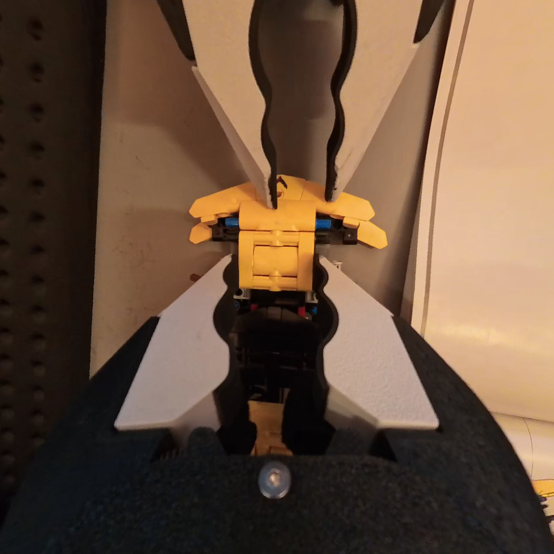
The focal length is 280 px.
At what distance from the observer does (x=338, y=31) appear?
0.523 feet

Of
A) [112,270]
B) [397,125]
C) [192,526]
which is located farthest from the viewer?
[112,270]

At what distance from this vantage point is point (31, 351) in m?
0.204

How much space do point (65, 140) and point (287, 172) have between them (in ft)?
0.462

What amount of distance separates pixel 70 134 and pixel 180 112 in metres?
0.070

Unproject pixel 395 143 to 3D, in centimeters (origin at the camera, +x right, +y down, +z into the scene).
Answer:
(6.9, -7.7, 16.3)

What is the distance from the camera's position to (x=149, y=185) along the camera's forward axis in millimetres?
192

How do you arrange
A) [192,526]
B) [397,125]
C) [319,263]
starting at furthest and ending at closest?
[397,125] → [319,263] → [192,526]

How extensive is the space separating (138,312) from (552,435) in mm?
275

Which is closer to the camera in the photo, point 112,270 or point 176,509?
point 176,509

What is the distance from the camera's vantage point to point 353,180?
170 mm

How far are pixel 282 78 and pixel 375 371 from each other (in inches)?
6.76

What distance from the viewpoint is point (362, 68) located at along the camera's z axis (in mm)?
94

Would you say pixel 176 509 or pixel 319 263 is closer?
pixel 176 509

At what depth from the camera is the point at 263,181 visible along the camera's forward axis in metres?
0.126

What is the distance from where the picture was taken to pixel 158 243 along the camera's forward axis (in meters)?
0.198

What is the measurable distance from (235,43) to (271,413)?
146mm

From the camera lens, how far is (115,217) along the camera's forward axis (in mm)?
200

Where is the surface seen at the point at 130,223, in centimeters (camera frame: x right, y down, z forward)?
(-10.3, -3.7, 19.9)

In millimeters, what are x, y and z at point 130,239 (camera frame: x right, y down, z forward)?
(-104, -27, 201)

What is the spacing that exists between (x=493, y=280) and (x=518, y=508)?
131 mm

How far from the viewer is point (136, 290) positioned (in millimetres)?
207

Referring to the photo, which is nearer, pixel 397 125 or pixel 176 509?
pixel 176 509
